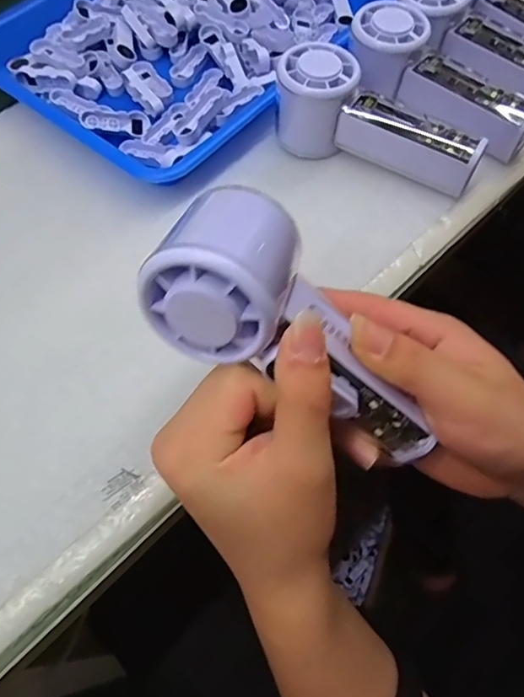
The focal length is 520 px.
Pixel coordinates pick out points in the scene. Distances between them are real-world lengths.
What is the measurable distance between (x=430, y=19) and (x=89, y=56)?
0.893 feet

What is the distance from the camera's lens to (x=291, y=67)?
1.197 feet

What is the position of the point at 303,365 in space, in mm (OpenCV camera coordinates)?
(16, 7, 204)

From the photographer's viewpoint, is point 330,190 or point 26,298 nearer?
point 26,298

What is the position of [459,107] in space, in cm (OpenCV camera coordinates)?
(14.5, -17.7, 38.4)

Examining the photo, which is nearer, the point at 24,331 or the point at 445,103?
the point at 24,331

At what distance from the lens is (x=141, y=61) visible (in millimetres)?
449

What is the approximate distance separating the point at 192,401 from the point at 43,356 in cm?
15.0

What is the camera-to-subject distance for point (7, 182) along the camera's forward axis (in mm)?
392

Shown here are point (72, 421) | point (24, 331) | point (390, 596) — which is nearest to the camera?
point (72, 421)

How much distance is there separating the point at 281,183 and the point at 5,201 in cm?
20.1

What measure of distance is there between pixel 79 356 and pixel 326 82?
245 millimetres

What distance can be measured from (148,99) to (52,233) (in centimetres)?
13.8

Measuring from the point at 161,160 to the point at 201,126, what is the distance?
38 millimetres

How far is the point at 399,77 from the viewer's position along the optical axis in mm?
398

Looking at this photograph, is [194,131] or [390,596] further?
[390,596]

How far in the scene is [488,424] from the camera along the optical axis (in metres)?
0.23

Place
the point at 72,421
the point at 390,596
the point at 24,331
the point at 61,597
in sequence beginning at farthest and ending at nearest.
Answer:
the point at 390,596 → the point at 24,331 → the point at 72,421 → the point at 61,597

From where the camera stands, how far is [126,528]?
0.27 metres

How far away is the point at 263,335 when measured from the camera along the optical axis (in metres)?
0.21

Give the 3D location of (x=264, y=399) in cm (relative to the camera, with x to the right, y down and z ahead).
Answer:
(0.1, 2.1, 22.0)

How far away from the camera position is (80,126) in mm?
392

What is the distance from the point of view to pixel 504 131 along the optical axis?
374 millimetres
